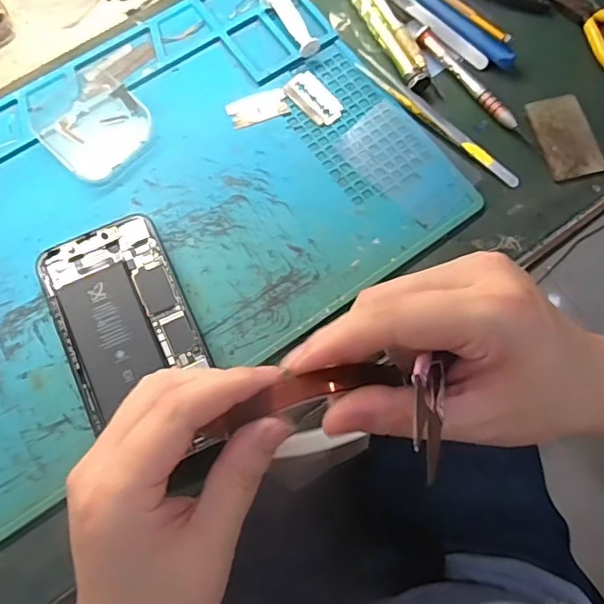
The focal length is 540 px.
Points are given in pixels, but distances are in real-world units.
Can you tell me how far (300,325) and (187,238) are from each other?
0.298 ft

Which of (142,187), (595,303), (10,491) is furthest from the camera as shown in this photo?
(595,303)

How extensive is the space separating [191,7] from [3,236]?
0.674 feet

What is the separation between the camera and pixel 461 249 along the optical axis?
0.339 meters

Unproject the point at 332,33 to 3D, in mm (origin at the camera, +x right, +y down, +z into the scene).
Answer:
(21, -189, 379)

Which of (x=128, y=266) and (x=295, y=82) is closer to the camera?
(x=128, y=266)

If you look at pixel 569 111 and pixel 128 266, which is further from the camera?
pixel 569 111

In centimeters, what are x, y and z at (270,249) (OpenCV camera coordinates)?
(-1.9, -3.3, 33.7)

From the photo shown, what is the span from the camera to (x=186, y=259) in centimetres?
33.5

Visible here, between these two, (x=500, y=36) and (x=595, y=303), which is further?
(x=595, y=303)

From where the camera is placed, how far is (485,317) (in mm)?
192

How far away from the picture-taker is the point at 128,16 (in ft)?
1.284

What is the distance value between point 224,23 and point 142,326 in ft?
0.736

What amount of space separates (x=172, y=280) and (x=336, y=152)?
0.447ft

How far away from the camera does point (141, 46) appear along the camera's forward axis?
0.377 metres

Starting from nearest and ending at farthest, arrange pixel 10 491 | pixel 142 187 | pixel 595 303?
pixel 10 491 → pixel 142 187 → pixel 595 303

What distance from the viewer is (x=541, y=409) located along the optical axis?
0.674 ft

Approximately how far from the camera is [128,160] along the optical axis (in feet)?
1.160

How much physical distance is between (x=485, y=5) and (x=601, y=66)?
0.092 meters

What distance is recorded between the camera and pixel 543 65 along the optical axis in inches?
14.68

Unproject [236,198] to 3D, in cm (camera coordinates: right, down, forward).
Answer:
(-4.2, -6.6, 34.6)

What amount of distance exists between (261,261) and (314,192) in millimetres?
57

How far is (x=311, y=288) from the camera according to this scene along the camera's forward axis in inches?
12.99
